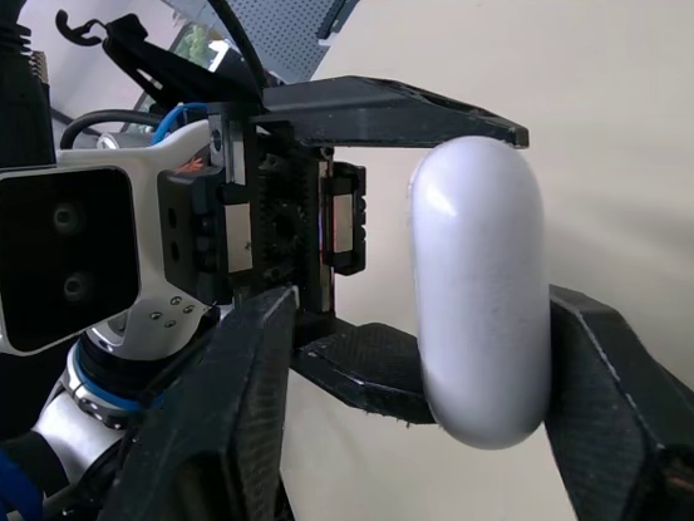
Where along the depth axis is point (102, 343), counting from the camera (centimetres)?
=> Point (102, 343) sits about 26.8 centimetres away.
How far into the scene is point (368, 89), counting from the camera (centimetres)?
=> Roughly 9.9 centimetres.
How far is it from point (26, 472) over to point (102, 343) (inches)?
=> My estimate is 3.5 inches.
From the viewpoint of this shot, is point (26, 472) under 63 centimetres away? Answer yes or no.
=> yes
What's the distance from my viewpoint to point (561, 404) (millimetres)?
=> Close to 78 millimetres.
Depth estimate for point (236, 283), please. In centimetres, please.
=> Point (236, 283) sits about 13.7 centimetres away.
